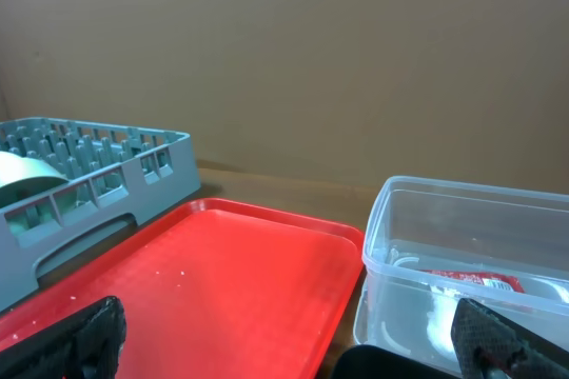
How far is it from the fingertips to the pale bowl seen at (2,173)?
[A] 192 mm
[B] 285 mm
[C] 425 mm
Answer: C
